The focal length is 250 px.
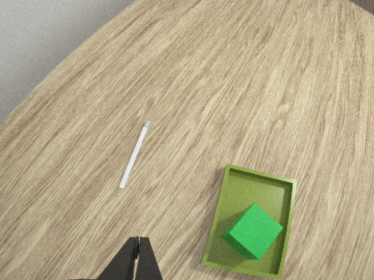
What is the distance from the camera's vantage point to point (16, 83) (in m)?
0.598

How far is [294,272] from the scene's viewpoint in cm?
28.2

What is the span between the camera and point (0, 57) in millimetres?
503

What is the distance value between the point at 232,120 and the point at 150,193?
170 mm

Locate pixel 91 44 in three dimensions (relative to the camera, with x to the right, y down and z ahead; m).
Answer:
(-0.193, -0.196, 0.452)

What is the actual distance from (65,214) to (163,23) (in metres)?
0.417

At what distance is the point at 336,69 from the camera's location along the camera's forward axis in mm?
455

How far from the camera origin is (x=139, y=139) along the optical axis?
0.354 meters

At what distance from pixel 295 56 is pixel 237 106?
19.5 centimetres

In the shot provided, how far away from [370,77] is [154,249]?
573 mm

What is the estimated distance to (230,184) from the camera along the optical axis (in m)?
0.333

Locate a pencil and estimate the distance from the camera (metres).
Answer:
[133, 156], 0.341 metres

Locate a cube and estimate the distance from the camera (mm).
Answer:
[252, 232], 259 mm

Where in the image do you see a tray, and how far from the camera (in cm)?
(232, 204), 32.0 cm

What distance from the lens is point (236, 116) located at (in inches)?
15.23

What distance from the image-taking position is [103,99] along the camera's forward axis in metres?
0.391

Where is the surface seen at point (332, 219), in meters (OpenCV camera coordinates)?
(0.221, 0.119, 0.316)
